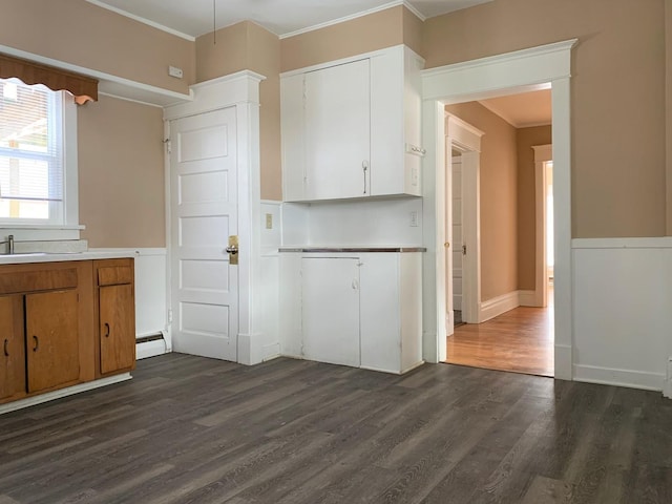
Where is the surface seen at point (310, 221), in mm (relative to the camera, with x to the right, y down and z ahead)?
(-226, -272, 4645)

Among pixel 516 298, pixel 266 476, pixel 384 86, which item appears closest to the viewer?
pixel 266 476

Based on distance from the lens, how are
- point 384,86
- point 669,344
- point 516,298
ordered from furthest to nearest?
point 516,298 → point 384,86 → point 669,344

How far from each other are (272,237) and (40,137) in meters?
1.82

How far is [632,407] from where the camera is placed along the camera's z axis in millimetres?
2963

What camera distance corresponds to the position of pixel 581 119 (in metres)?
3.49

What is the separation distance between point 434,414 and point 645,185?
194cm

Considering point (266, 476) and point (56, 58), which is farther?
point (56, 58)

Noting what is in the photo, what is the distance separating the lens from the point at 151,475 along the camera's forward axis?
7.16 feet

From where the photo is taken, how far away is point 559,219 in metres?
3.56

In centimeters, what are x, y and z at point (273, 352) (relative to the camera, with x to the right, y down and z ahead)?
(-51, 82, 432)

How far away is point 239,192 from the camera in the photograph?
4156 millimetres

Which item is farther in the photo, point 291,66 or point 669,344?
point 291,66

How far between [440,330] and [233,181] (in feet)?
6.56

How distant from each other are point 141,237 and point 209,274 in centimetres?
66

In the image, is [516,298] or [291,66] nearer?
[291,66]

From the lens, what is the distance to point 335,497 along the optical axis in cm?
198

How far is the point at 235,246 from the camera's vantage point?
420 cm

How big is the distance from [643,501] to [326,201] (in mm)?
3008

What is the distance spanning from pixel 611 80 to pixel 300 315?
2747mm

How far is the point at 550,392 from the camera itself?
3.28 meters

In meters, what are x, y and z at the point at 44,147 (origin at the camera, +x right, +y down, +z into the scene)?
(-2.09, -0.75, 3.79)

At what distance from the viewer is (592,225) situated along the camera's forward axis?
11.4 ft
